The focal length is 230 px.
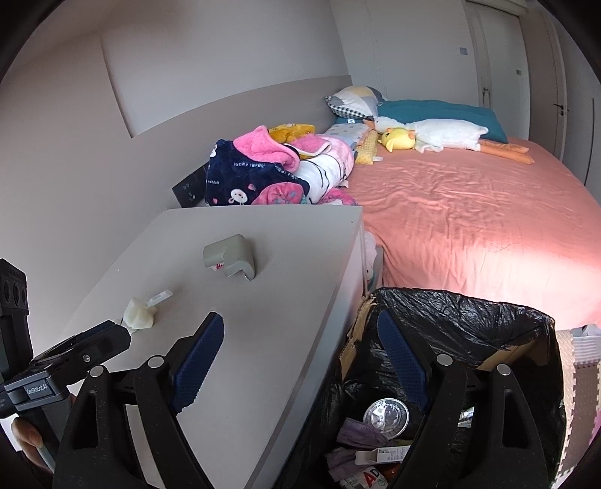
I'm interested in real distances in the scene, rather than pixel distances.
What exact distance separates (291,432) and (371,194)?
2.731ft

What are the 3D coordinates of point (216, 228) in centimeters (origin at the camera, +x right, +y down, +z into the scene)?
(-14.5, -4.2, 37.7)

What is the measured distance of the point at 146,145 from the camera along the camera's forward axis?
436 millimetres

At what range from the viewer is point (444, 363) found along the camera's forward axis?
0.07 m

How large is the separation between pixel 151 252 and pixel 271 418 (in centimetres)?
38.2

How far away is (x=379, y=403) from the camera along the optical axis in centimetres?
32.4

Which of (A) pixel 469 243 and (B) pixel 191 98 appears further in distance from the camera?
(A) pixel 469 243

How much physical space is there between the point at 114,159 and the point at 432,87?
291.1cm

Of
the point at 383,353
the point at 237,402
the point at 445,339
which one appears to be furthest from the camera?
the point at 383,353

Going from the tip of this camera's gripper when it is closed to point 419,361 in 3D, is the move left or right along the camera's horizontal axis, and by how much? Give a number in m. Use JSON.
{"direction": "right", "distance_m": 0.043}

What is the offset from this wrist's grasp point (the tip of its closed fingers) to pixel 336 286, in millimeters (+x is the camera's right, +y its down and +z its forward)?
(35, -2, 106)

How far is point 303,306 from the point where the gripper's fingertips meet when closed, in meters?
0.09

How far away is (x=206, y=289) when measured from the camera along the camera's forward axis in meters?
0.27

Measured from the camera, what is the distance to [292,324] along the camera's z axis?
210 millimetres

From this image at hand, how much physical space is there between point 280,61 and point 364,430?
4.698ft

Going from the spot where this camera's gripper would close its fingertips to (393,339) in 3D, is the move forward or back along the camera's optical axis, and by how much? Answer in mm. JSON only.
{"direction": "back", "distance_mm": 37}

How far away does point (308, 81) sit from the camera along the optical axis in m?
1.17

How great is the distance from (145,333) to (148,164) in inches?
17.18

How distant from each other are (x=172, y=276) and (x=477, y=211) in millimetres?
938

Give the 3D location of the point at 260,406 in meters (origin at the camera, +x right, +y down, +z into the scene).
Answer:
(-0.033, 0.124, 0.155)

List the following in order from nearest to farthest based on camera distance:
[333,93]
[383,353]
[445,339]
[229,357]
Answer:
[229,357], [445,339], [383,353], [333,93]

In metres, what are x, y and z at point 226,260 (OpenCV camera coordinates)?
(-0.087, 0.008, 0.259)

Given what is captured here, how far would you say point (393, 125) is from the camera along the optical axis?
122.9cm

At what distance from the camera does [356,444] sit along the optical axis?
0.923 feet

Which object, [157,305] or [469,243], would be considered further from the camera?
[469,243]

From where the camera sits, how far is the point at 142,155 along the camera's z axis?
433mm

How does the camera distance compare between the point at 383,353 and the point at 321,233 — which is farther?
the point at 383,353
